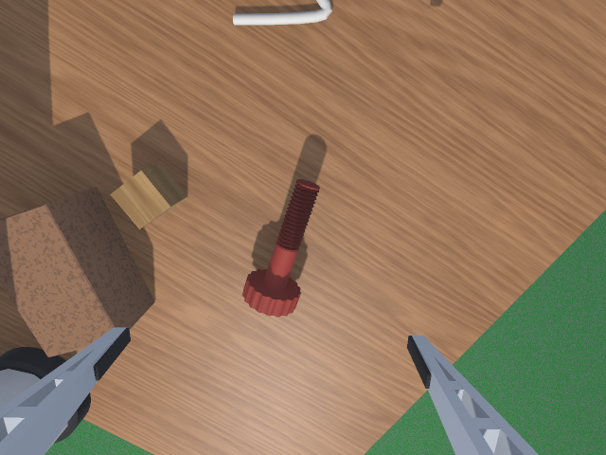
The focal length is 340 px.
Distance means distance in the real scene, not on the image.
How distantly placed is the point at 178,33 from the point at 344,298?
0.206 m

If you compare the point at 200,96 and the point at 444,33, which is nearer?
the point at 444,33

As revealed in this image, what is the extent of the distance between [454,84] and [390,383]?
22.4 cm

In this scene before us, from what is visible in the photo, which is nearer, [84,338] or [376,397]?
[84,338]

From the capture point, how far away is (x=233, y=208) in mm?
240

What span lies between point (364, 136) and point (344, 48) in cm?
5.2

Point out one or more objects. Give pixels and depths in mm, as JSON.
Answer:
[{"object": "box", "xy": [70, 272], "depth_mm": 210}, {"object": "cube", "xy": [149, 195], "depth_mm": 212}, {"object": "bolt", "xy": [274, 284], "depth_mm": 226}]

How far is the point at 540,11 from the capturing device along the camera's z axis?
0.191 meters

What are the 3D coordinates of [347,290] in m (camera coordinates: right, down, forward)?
(0.033, 0.047, 0.254)

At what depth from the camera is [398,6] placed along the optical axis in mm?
194

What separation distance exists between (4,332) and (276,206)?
0.854 feet

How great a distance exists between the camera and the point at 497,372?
1.160m

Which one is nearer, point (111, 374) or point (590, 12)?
point (590, 12)

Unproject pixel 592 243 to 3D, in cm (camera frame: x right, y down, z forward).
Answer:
(84.1, 4.5, 99.8)

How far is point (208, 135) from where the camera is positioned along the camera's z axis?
0.225 metres

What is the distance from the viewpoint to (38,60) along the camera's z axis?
217 mm

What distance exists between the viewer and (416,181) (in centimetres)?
22.5

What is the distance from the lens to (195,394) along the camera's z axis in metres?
0.296
